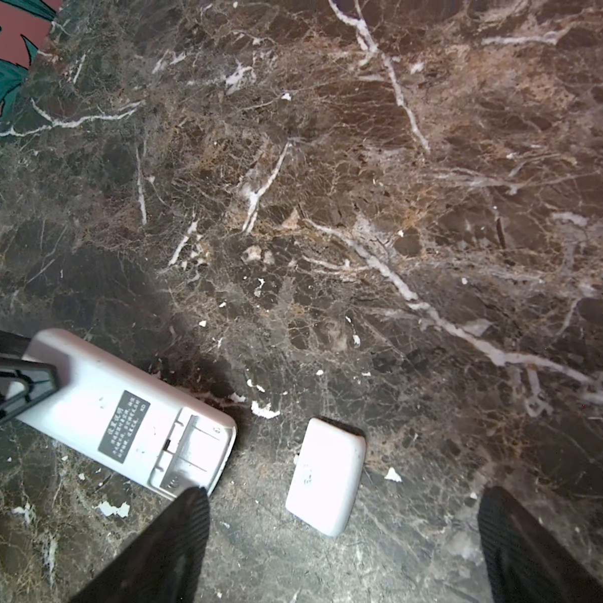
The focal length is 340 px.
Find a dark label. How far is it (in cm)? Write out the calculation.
Position in the image: (131, 407)
Opposite edges: (110, 456), (137, 397)
Span in the image = √((137 − 110)² + (456 − 397)²) = 65 px
Real span ≈ 3.7 cm
Depth = focal length × real span ÷ span in the image = 340 × 3.7 ÷ 65 = 19.4 cm
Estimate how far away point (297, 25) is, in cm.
27.9
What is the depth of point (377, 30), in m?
0.245
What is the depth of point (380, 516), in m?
0.172
